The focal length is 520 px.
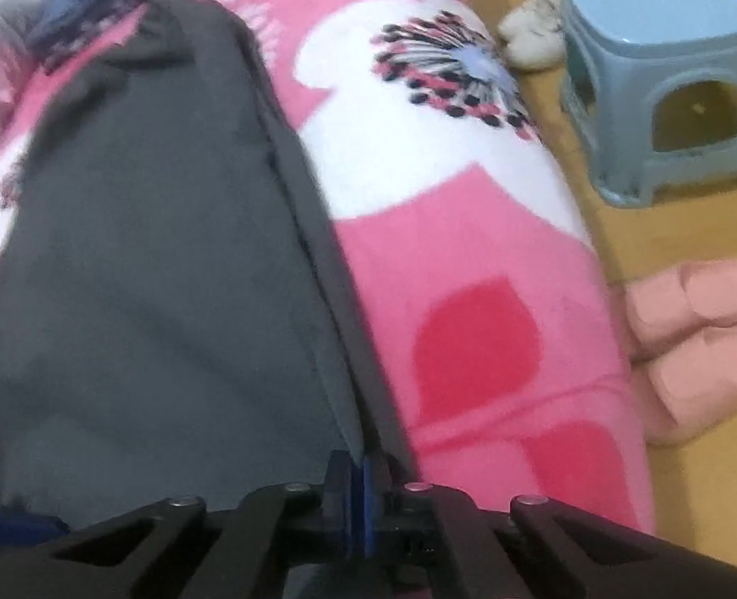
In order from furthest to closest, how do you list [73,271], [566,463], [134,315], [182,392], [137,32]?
1. [137,32]
2. [73,271]
3. [134,315]
4. [182,392]
5. [566,463]

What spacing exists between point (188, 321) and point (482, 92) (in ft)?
0.62

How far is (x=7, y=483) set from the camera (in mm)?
243

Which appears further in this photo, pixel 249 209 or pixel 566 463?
pixel 249 209

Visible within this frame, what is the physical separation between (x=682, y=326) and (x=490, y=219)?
49.2 cm

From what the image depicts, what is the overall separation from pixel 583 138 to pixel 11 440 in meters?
0.81

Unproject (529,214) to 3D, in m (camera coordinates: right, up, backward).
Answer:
(0.067, 0.036, -0.211)

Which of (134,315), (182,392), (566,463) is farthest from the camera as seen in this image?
(134,315)

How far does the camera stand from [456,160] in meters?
0.22

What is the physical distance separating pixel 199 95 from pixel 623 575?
0.35 metres

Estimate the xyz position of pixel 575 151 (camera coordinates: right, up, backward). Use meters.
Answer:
(0.343, 0.251, -0.807)

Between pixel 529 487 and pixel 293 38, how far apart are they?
31.2 centimetres

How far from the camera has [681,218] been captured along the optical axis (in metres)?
0.68

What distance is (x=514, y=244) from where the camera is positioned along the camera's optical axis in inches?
7.89

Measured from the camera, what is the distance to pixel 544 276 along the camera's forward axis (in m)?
0.19

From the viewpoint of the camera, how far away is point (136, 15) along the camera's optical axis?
0.60 metres

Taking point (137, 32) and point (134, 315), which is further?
point (137, 32)

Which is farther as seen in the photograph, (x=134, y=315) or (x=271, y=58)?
(x=271, y=58)

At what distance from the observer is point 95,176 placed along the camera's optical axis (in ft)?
1.12

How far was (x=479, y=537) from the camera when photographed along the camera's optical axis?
7.4cm

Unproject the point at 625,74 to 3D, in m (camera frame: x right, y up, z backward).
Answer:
(0.318, 0.285, -0.559)

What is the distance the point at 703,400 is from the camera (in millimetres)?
512

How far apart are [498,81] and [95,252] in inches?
10.36
